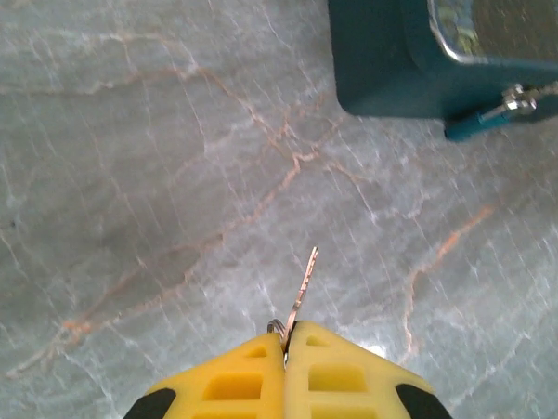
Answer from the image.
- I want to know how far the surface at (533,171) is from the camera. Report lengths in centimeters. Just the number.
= 25
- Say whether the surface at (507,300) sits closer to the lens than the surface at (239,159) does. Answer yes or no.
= No.
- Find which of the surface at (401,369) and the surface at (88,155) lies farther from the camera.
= surface at (88,155)
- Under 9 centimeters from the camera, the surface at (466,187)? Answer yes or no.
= No.
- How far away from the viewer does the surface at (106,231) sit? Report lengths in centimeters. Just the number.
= 15
